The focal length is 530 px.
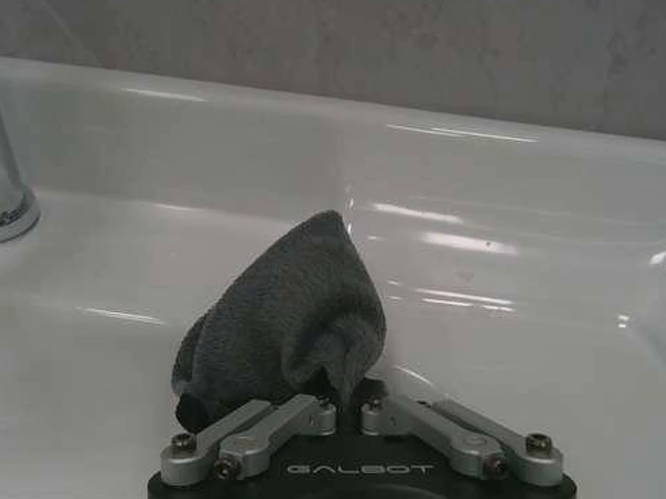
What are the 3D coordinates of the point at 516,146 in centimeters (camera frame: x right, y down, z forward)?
(9.8, -5.5, 28.6)

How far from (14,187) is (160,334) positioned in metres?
0.118

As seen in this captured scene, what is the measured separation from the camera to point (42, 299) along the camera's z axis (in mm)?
238

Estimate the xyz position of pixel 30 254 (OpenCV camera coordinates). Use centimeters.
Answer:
(-15.3, 0.3, 25.8)

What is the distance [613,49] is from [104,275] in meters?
0.284

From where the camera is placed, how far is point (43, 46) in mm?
281

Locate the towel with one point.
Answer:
[283, 325]

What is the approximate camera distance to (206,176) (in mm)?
294

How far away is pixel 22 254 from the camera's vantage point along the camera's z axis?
0.257 meters

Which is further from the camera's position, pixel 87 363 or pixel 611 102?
pixel 611 102

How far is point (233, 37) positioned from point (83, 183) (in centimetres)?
11.8

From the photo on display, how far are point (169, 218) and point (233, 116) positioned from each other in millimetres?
68

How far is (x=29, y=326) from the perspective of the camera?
0.231 metres

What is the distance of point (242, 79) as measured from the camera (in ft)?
0.950

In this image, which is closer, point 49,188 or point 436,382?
point 436,382

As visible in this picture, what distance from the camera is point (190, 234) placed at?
11.35 inches

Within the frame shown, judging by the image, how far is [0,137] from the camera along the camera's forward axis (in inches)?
9.97
